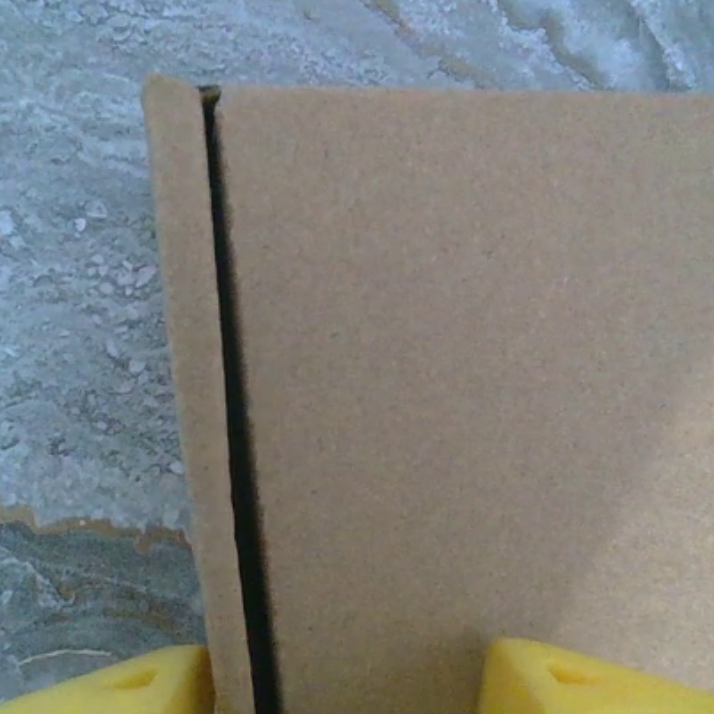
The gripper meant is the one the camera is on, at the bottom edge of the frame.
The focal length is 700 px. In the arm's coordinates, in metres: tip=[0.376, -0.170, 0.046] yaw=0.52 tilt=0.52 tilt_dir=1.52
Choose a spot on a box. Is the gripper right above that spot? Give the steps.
Box: at (535, 363)
Spot straight below the gripper: (347, 680)
Gap right in the picture ~ 0.024 m
Gap up in the picture ~ 0.043 m
Picture right, in the arm's axes = (cos(yaw), sin(yaw)) = (cos(0.52), sin(0.52)) = (0.868, 0.497)
Picture up, in the arm's axes = (-sin(yaw), cos(yaw)) = (-0.497, 0.868)
Move = gap right * picture right + gap up * picture up = 0.024 * (0.868, 0.497) + 0.043 * (-0.497, 0.868) = (-0.001, 0.049) m
New position = tip + move = (0.376, -0.170) + (-0.001, 0.049) = (0.375, -0.121) m
Length of the move = sqrt((-0.001)**2 + 0.049**2) = 0.049 m
Lined up (within 0.02 m)? 0.049 >= 0.02, so no
